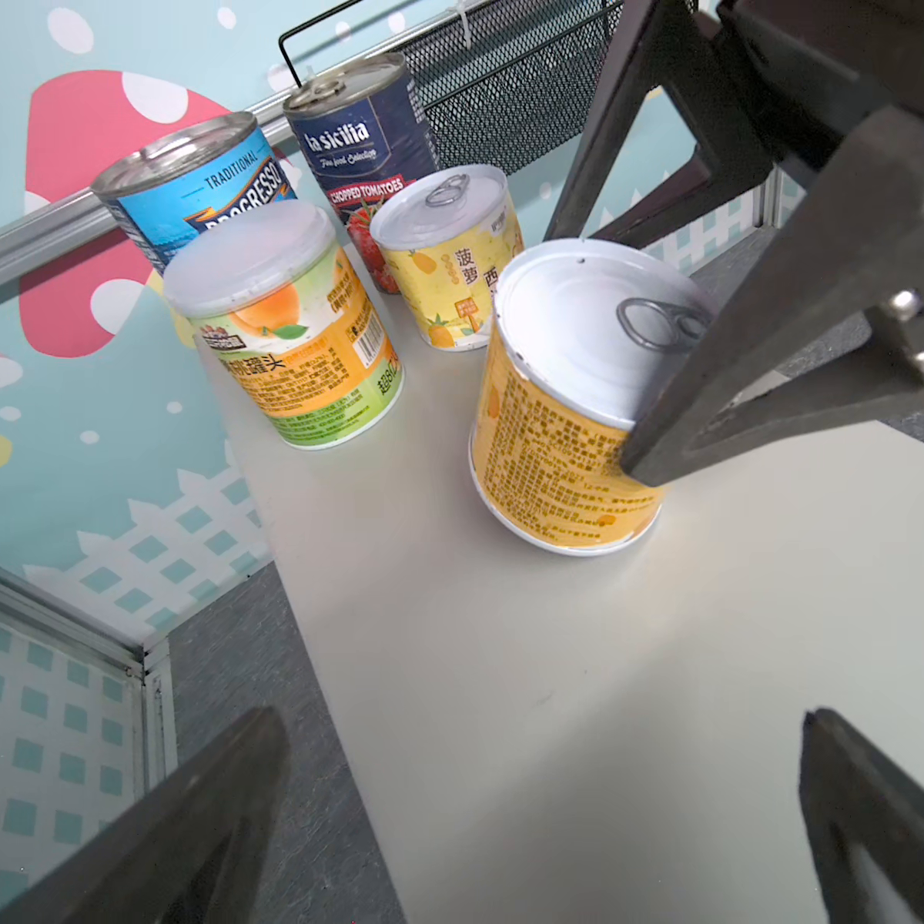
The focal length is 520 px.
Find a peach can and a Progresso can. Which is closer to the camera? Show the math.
Peach can: pixel (285, 328), depth ≈ 21.9 cm
Progresso can: pixel (189, 192), depth ≈ 24.3 cm
Depths: 21.9 < 24.3
Closer: peach can
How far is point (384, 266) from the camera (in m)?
0.332
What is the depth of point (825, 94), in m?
0.102
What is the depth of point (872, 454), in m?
0.183
